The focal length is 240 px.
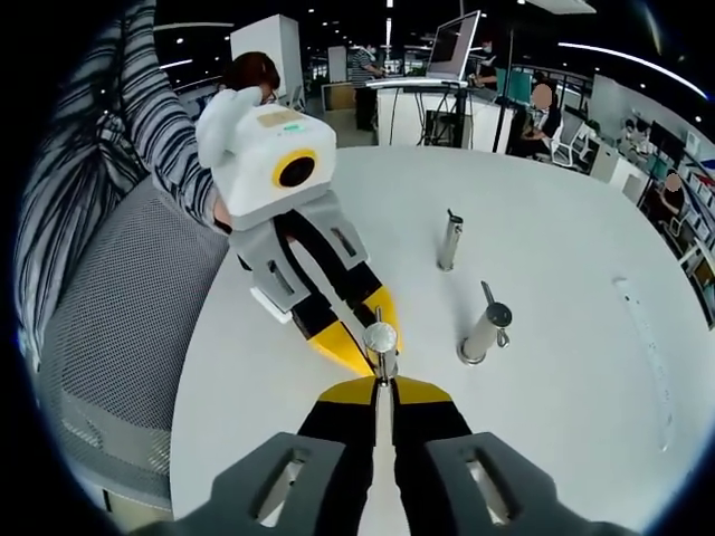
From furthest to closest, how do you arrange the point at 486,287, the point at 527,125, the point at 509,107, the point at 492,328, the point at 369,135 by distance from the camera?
1. the point at 369,135
2. the point at 527,125
3. the point at 509,107
4. the point at 486,287
5. the point at 492,328

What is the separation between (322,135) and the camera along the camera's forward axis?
0.350ft

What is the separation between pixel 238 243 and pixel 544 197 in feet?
1.660

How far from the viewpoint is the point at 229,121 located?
9.0 cm

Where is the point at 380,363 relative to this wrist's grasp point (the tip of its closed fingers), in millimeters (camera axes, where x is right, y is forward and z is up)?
(0, 0, 11)

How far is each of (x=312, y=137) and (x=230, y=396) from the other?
207 millimetres

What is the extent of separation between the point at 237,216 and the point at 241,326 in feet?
0.445

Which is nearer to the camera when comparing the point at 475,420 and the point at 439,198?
the point at 475,420

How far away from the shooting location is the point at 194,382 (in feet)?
0.530

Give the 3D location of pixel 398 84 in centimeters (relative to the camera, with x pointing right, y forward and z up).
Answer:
(6.3, 43.7, 45.9)

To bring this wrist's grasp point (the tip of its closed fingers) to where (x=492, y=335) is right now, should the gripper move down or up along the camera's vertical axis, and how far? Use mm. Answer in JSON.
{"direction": "up", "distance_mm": 20}

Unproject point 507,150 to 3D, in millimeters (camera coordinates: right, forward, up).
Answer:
(1264, 1726, 1149)

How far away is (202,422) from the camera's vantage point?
13.6 centimetres

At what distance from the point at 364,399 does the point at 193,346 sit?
21.2 centimetres

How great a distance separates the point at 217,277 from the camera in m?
0.249

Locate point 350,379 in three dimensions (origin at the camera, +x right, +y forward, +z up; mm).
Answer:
(-18, 174, -84)

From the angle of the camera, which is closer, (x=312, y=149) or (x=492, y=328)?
(x=312, y=149)

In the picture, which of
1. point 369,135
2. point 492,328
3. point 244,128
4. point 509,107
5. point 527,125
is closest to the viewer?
point 244,128

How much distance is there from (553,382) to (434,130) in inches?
102.92

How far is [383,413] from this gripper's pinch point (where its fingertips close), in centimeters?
5.2

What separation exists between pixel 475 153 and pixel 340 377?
1.867 ft

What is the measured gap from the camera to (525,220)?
307 millimetres

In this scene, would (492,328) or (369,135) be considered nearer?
(492,328)

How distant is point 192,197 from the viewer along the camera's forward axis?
14.6 centimetres

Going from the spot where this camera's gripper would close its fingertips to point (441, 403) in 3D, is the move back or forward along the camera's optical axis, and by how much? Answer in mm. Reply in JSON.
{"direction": "back", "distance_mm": 48}

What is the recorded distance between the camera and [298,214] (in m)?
0.159

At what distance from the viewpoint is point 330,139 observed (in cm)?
11.1
